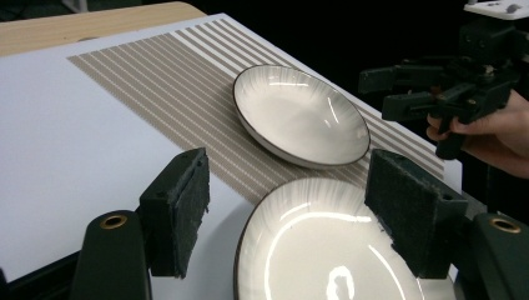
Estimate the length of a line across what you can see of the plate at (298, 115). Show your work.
Real size ≈ 17.5 cm
Edges: (234, 85), (365, 151)
Size in the image = √((365 - 234)² + (151 - 85)²) = 147 px
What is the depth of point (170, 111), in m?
0.30
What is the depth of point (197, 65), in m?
0.38
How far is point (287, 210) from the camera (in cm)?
23.3
